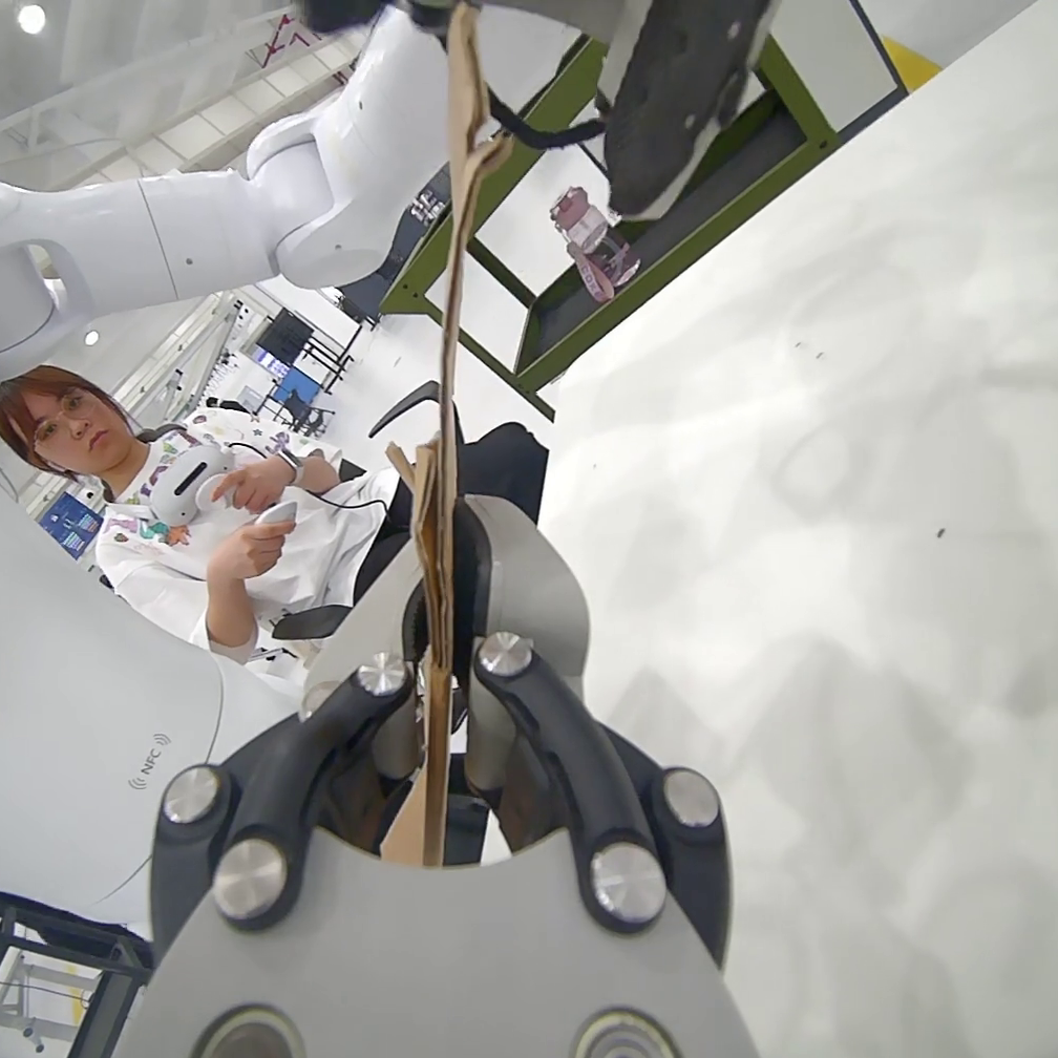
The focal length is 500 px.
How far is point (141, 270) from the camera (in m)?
0.37
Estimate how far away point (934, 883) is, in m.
0.15
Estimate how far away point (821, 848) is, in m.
0.19
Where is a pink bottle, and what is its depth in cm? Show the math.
Location: (598, 248)
Opposite edges: (556, 205), (622, 285)
Apparent size = sqrt((622 - 556)^2 + (285 - 205)^2) = 104 px
Actual size ≈ 19.3 cm
Depth = focal length * actual size / apparent size = 500 * 19.3 / 104 = 92.8 cm
